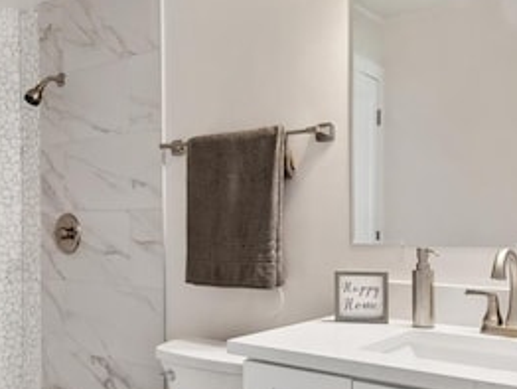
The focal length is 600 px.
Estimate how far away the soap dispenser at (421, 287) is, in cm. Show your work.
Endpoints: (423, 247), (422, 328)
Real size: about 20.2 cm
Apparent size = sqrt((423 - 422)^2 + (328 - 247)^2) = 81 px
Depth = focal length * real size / apparent size = 600 * 20.2 / 81 = 149.6 cm
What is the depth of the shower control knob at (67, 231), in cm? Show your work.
Endpoints: (66, 213), (66, 254)
Real size: about 17.4 cm
Apparent size = 254 - 213 = 41 px
Depth = focal length * real size / apparent size = 600 * 17.4 / 41 = 254.6 cm
